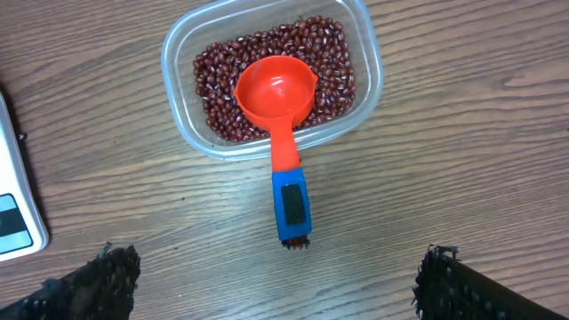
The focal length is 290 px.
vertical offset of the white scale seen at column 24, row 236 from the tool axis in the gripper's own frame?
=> You'd move 11.4 cm down.
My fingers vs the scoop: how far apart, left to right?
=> Estimate: 0.7 cm left.
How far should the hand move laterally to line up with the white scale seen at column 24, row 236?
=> Probably 25.2 cm left.
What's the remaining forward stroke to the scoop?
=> The scoop is 18.5 cm ahead.
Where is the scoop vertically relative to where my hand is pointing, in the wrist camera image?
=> Looks like 2.3 cm up.
